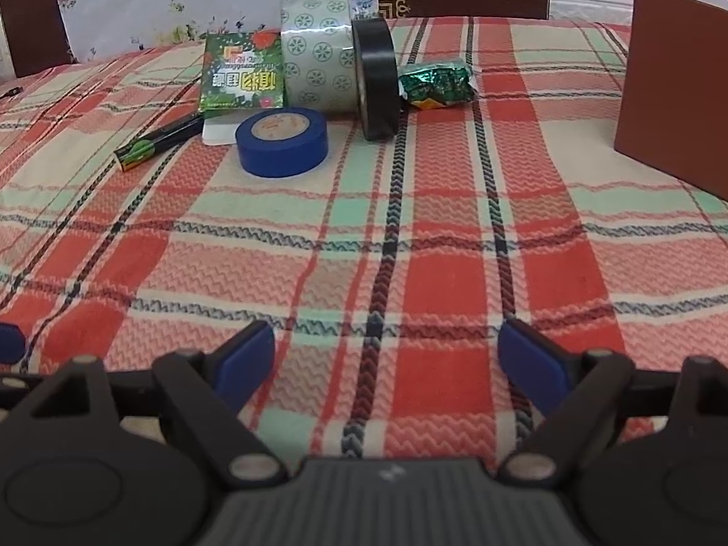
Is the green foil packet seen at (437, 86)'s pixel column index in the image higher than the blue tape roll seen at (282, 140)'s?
yes
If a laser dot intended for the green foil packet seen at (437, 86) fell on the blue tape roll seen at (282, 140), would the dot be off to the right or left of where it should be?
left
